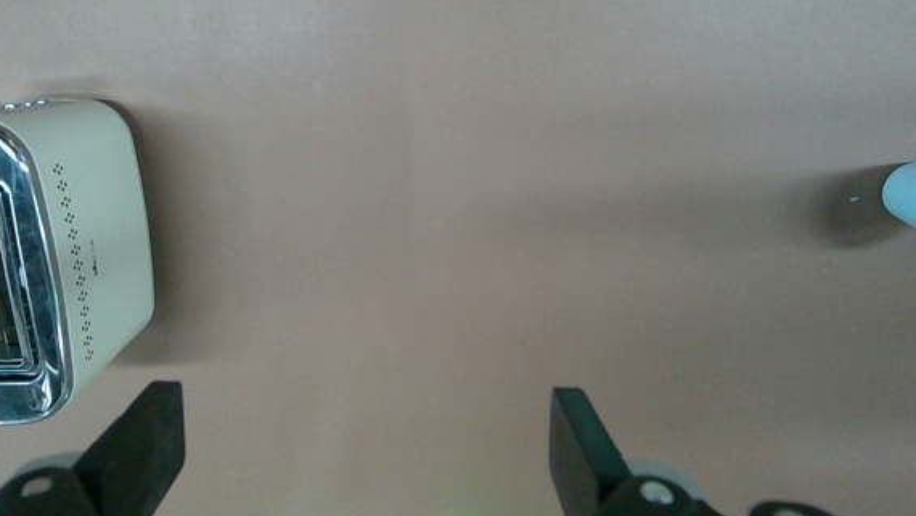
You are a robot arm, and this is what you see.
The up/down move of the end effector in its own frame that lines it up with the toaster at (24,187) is 1.4 in up.
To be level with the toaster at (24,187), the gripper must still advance 11.6 in.
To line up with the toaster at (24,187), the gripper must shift left.
